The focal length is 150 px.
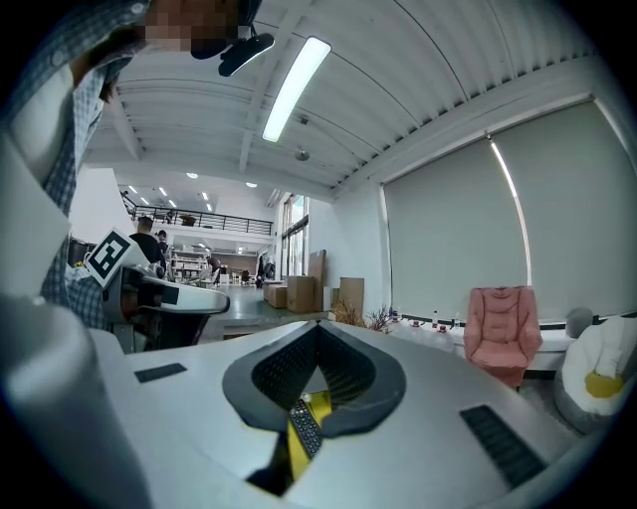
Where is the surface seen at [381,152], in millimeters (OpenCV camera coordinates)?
(980, -1570, 2035)

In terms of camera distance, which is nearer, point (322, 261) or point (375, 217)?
point (375, 217)

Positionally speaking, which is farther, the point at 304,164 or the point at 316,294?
the point at 316,294

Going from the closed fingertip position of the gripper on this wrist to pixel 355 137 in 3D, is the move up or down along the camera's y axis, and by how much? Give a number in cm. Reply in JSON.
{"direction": "up", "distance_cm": 165.9}

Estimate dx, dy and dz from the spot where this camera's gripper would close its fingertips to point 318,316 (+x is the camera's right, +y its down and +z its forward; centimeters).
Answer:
(-2.0, 115.9, 259.7)

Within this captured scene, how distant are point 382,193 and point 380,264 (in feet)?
3.942

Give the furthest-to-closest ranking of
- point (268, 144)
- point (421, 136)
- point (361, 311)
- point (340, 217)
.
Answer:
1. point (340, 217)
2. point (361, 311)
3. point (268, 144)
4. point (421, 136)

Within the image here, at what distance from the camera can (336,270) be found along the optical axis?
9.792 ft

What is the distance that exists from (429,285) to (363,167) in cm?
213.7

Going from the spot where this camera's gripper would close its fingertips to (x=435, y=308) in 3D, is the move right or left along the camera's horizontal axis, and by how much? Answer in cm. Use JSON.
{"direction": "right", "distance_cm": 142.9}

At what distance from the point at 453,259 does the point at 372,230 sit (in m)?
1.226

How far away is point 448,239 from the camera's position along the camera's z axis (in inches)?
57.76

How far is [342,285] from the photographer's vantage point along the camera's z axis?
273.0cm

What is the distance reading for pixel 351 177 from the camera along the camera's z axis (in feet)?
8.706

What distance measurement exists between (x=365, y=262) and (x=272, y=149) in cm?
232.2

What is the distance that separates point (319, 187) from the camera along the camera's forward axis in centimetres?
303.2

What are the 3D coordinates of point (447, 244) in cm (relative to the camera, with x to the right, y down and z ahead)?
(151.2, -9.4, 147.6)

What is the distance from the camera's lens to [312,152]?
212.7cm

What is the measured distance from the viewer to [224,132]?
1540 mm

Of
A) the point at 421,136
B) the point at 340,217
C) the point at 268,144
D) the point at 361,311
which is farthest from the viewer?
the point at 340,217

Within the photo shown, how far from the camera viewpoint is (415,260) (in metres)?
1.824

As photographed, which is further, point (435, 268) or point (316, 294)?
point (316, 294)

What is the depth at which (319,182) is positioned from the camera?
9.763ft

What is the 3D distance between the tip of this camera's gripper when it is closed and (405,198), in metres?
2.411

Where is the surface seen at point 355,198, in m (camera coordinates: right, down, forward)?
(0.671, -0.992, 2.662)

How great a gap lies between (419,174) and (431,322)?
1.969 m

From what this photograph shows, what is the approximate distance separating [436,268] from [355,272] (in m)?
1.278
